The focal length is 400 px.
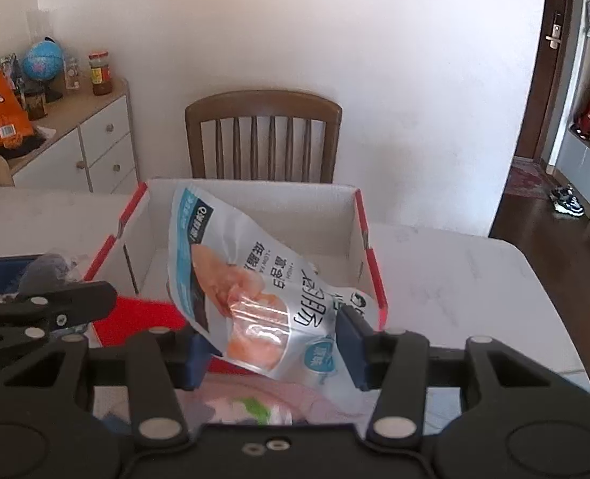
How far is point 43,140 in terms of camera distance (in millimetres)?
766

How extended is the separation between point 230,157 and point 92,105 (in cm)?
45.2

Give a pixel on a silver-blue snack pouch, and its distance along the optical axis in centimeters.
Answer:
(245, 277), 12.6 centimeters

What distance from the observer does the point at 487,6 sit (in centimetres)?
89.3

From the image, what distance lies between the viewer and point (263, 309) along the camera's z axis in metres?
0.12

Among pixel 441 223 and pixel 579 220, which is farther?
pixel 579 220

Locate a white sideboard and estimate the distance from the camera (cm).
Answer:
[73, 144], 88.6 cm

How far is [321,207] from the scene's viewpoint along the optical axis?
19.62 inches

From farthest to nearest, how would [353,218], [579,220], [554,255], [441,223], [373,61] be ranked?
[579,220] → [554,255] → [441,223] → [373,61] → [353,218]

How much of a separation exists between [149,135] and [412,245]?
1.00m

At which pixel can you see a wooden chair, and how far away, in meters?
[263, 104], 1.079 meters

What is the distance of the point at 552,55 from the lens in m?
2.20

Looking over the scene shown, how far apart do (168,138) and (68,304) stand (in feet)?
3.92

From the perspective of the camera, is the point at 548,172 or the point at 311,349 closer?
the point at 311,349

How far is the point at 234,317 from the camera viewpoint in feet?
0.39

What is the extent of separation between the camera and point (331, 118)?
1.09 meters

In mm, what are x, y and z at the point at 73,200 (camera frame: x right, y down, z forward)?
(-393, -66, 629)

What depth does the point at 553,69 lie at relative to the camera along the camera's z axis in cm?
225.9

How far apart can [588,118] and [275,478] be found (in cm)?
290.9

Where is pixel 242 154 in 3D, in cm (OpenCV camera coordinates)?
(-16.0, -25.7, 118.6)
